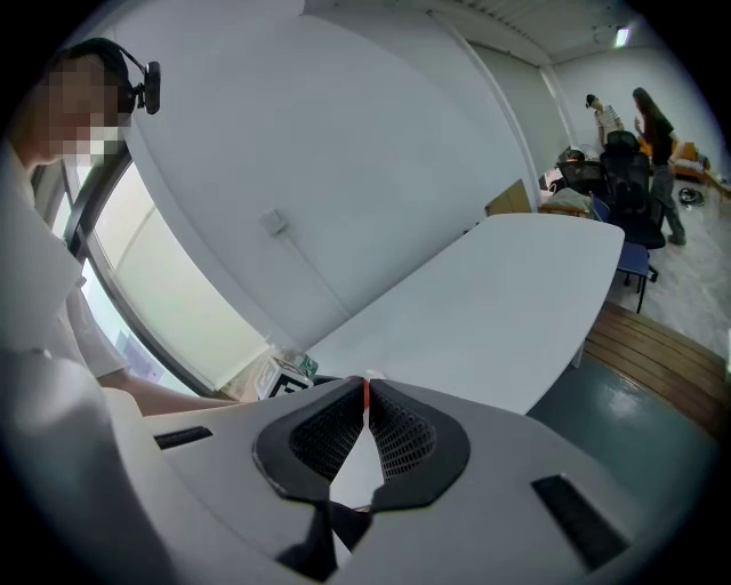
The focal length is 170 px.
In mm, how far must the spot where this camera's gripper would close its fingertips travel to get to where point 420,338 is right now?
362

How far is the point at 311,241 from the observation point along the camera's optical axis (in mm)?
665

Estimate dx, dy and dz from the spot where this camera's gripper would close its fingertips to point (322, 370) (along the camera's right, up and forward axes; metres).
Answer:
(-0.152, -0.217, 0.454)

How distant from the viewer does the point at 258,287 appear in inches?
25.26

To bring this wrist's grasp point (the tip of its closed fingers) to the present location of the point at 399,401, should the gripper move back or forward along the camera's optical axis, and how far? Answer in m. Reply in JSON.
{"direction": "back", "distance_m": 0.029}

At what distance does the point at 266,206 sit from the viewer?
571mm

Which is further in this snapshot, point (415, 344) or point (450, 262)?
point (450, 262)

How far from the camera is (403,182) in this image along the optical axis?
70.6 centimetres

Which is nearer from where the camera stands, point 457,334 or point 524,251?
point 457,334

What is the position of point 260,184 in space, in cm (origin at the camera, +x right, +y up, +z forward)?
(-41.2, 41.7, 53.8)

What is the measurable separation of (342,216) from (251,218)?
359 millimetres

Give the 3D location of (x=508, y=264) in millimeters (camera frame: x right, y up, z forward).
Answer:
(414, 84, 426)

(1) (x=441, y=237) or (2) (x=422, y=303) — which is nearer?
(2) (x=422, y=303)

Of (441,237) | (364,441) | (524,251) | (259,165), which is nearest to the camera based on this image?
(364,441)

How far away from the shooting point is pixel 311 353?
2.311 feet

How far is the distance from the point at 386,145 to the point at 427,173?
0.24 metres

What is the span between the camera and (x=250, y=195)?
53.8cm

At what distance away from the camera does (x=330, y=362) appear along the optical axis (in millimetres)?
575

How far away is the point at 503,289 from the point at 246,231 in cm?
87.5

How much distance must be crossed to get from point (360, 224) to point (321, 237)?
6.76 inches

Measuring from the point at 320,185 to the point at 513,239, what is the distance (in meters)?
0.75

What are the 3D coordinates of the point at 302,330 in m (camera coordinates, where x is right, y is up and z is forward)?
(-0.301, -0.172, 0.749)

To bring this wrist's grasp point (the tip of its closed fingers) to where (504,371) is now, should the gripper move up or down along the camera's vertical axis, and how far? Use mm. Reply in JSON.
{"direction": "down", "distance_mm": 89}

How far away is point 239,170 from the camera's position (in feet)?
1.61

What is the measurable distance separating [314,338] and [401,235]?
2.064 ft

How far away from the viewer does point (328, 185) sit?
62.0 centimetres

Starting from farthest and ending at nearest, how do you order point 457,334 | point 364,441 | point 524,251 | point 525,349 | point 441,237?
1. point 441,237
2. point 524,251
3. point 457,334
4. point 364,441
5. point 525,349
